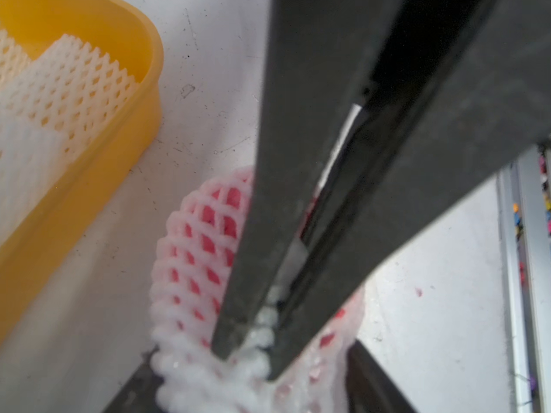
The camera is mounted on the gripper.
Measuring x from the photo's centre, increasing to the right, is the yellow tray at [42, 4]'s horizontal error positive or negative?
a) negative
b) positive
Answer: a)
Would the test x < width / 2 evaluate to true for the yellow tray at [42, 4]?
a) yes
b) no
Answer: a)
